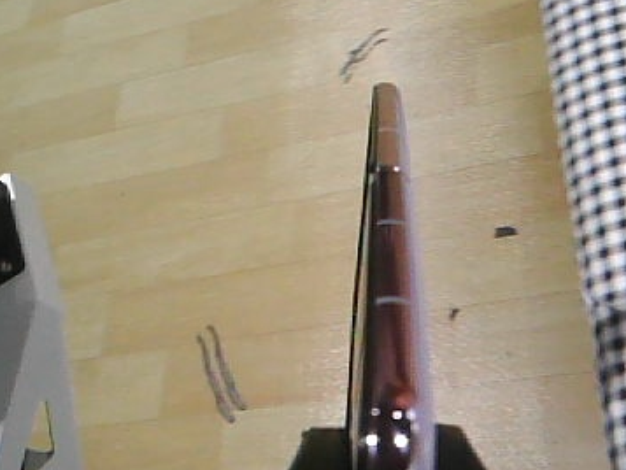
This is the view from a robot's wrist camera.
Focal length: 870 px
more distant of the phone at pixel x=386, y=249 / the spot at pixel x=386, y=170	the spot at pixel x=386, y=170
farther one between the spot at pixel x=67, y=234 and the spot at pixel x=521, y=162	the spot at pixel x=67, y=234
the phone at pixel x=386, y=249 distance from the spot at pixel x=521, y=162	4.2 ft
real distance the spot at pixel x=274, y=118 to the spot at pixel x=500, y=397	2.2 ft
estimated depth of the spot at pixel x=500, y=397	3.9 ft
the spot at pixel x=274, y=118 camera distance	5.2 ft
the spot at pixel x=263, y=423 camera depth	4.3 ft
